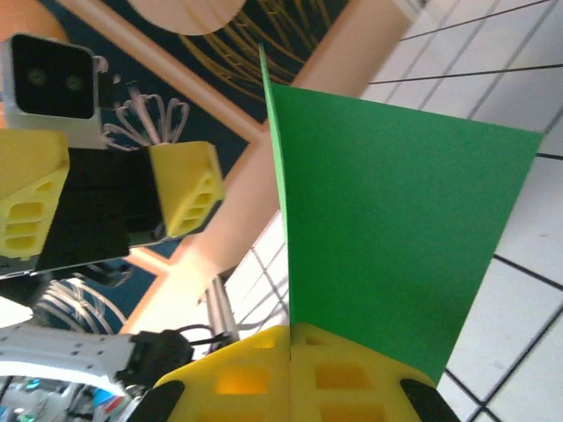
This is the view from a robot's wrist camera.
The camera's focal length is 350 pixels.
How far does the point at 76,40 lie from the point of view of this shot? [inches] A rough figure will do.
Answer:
23 inches
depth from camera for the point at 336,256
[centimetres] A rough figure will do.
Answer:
11 centimetres
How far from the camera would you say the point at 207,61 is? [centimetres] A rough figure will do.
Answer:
66 centimetres
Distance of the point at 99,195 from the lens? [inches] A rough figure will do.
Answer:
8 inches
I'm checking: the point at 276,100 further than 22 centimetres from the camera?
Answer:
No
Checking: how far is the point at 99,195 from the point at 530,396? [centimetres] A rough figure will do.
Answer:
30 centimetres
